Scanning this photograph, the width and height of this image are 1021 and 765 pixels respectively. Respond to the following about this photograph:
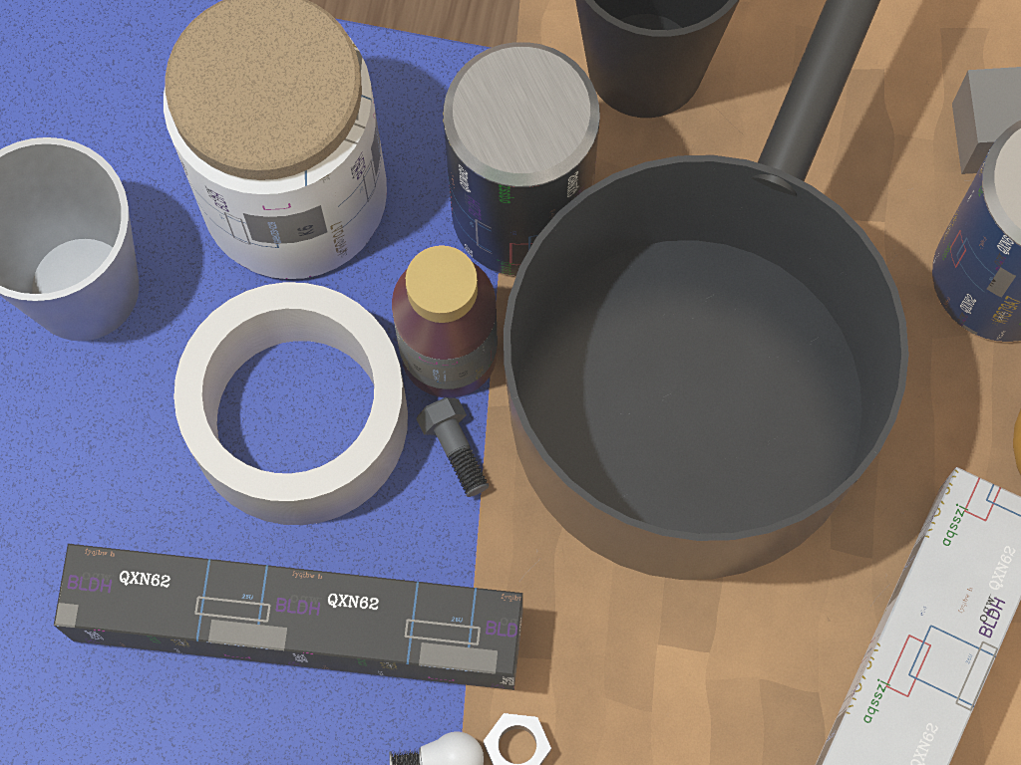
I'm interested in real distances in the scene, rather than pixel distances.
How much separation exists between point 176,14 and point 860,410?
0.38 metres

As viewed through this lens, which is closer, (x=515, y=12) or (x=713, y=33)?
(x=713, y=33)

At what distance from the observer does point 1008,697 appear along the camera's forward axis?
0.94 meters

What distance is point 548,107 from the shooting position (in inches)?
35.14

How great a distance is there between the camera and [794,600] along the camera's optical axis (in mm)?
956

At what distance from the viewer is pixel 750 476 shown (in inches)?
38.12

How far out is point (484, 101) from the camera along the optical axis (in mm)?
894

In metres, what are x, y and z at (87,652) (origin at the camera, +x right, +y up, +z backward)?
(-0.190, -0.121, -0.952)

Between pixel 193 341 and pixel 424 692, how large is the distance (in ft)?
0.61

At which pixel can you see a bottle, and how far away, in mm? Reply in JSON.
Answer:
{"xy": [446, 323], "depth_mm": 902}

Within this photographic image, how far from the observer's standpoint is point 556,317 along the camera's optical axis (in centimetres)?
99.0

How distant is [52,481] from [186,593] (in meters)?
0.10

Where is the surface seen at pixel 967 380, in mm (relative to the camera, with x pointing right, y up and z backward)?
(212, 1, -985)

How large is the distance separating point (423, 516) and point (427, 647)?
0.08 meters

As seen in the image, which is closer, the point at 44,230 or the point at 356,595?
the point at 356,595

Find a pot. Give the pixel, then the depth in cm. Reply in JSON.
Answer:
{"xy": [708, 346], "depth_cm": 98.6}

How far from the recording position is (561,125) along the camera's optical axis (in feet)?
2.92

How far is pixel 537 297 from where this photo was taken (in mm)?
957
